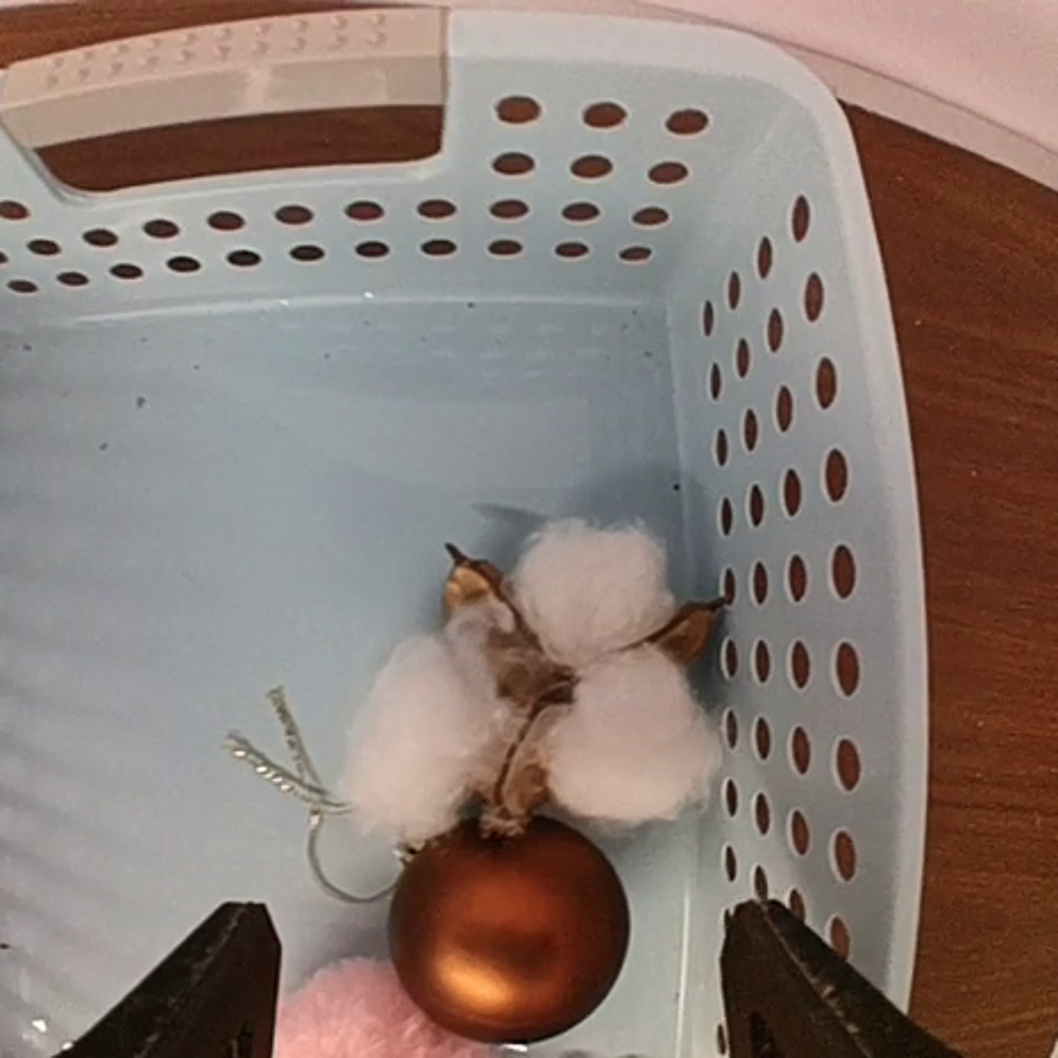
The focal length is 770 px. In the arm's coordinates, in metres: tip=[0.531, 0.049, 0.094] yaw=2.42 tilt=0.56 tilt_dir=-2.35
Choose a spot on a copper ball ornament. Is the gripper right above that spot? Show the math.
Copper ball ornament: pixel (509, 925)
Where the gripper would land: (491, 869)
Gap right in the image ≈ 0.004 m
Gap up in the image ≈ -0.010 m
Image right, in the arm's axes = (cos(yaw), sin(yaw)) = (cos(2.42), sin(2.42)) = (-0.751, 0.661)
Image up, in the arm's axes = (-sin(yaw), cos(yaw)) = (-0.661, -0.751)
Move = gap right × image right + gap up × image up = 0.004 × (-0.751, 0.661) + (-0.010) × (-0.661, -0.751) = (0.004, 0.010) m
Target = tip + move = (0.531, 0.049) + (0.004, 0.010) = (0.535, 0.059) m
Distance to move = √(0.004² + 0.010²) = 0.011 m
Lined up (within 0.02 m)? 0.011 < 0.02, so yes
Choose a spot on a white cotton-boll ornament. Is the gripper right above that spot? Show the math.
White cotton-boll ornament: pixel (546, 682)
Where the gripper would land: (491, 869)
Gap right in the image ≈ 0.011 m
Gap up in the image ≈ 0.035 m
Image right, in the arm's axes = (cos(yaw), sin(yaw)) = (cos(2.42), sin(2.42)) = (-0.751, 0.661)
Image up, in the arm's axes = (-sin(yaw), cos(yaw)) = (-0.661, -0.751)
Move = gap right × image right + gap up × image up = 0.011 × (-0.751, 0.661) + 0.035 × (-0.661, -0.751) = (-0.031, -0.019) m
Target = tip + move = (0.531, 0.049) + (-0.031, -0.019) = (0.500, 0.030) m
Distance to move = √((-0.031)² + (-0.019)²) = 0.036 m
Lined up (within 0.02 m)? 0.036 ≥ 0.02, so no
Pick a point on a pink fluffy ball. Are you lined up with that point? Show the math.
Pink fluffy ball: pixel (353, 1034)
Where the gripper would land: (491, 869)
Gap right in the image ≈ -0.028 m
Gap up in the image ≈ -0.036 m
Image right, in the arm's axes = (cos(yaw), sin(yaw)) = (cos(2.42), sin(2.42)) = (-0.751, 0.661)
Image up, in the arm's axes = (-sin(yaw), cos(yaw)) = (-0.661, -0.751)
Move = gap right × image right + gap up × image up = -0.028 × (-0.751, 0.661) + (-0.036) × (-0.661, -0.751) = (0.045, 0.009) m
Target = tip + move = (0.531, 0.049) + (0.045, 0.009) = (0.576, 0.058) m
Distance to move = √(0.045² + 0.009²) = 0.046 m
Lined up (within 0.02 m)? 0.046 ≥ 0.02, so no
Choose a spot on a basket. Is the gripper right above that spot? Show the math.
Basket: pixel (203, 477)
Where the gripper would land: (491, 869)
Gap right in the image ≈ -0.066 m
Gap up in the image ≈ 0.081 m
Image right, in the arm's axes = (cos(yaw), sin(yaw)) = (cos(2.42), sin(2.42)) = (-0.751, 0.661)
Image up, in the arm's axes = (-sin(yaw), cos(yaw)) = (-0.661, -0.751)
Move = gap right × image right + gap up × image up = -0.066 × (-0.751, 0.661) + 0.081 × (-0.661, -0.751) = (-0.004, -0.104) m
Target = tip + move = (0.531, 0.049) + (-0.004, -0.104) = (0.527, -0.055) m
Distance to move = √((-0.004)² + (-0.104)²) = 0.104 m
Lined up (within 0.02 m)? 0.104 ≥ 0.02, so no
